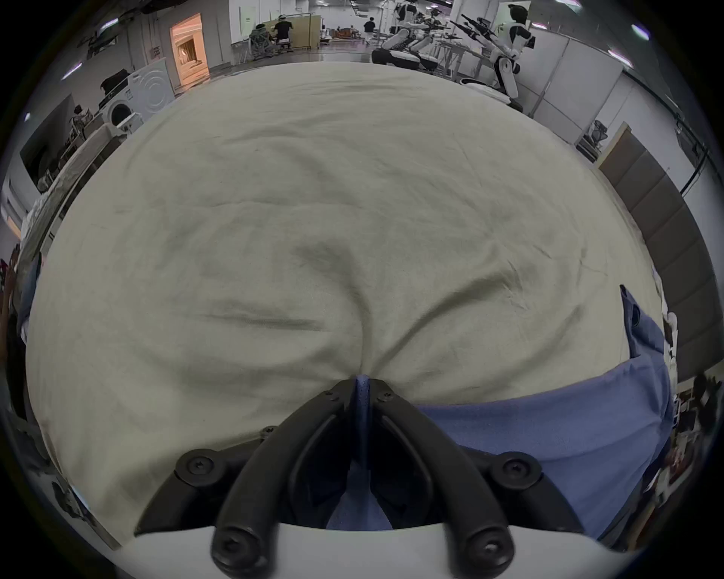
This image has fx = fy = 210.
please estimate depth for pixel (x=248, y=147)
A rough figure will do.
6in
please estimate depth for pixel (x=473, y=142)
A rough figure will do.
8in
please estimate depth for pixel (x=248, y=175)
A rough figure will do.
5in
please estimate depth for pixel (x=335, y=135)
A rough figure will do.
7in
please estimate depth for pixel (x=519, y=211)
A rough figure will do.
6in
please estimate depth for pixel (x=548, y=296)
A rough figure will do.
5in
